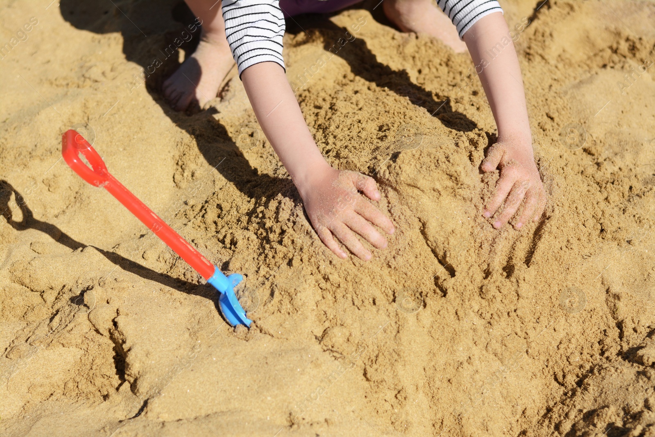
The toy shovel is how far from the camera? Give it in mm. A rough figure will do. 857
